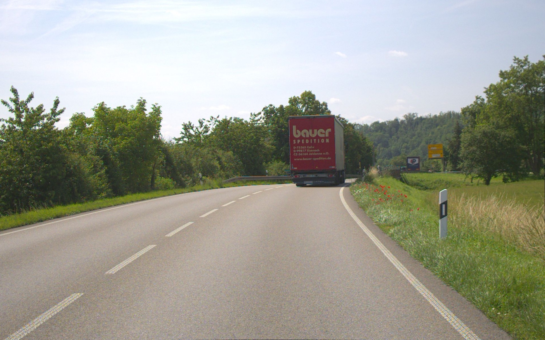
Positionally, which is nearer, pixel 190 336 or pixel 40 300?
pixel 190 336

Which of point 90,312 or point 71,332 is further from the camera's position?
point 90,312

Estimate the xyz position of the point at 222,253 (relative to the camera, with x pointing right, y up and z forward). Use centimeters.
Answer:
(-74, -134, 1502)

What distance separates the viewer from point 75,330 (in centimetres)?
841

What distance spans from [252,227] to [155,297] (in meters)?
10.4

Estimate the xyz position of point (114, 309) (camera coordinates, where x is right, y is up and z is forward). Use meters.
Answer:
(-1.53, -1.40, 9.57)

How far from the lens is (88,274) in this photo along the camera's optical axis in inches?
489

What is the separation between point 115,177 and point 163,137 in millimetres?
11691

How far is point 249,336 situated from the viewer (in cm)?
814

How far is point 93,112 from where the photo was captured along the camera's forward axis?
5493 cm

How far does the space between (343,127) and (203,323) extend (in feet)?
144

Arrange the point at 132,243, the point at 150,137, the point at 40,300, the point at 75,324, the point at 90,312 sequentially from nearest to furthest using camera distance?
the point at 75,324
the point at 90,312
the point at 40,300
the point at 132,243
the point at 150,137

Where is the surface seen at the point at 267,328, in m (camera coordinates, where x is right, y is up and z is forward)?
(-0.03, -1.42, 8.53)

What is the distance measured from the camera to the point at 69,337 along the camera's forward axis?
8.05 meters

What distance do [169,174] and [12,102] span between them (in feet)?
78.9

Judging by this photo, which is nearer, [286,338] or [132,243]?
[286,338]

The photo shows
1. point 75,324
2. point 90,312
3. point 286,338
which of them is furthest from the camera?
point 90,312

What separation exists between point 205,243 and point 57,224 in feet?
23.1

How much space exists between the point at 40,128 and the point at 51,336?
31.4 metres

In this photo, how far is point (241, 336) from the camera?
8173mm

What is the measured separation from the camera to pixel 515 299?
33.3 ft

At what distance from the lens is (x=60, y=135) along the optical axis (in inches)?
1509

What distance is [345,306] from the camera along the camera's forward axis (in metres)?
9.86
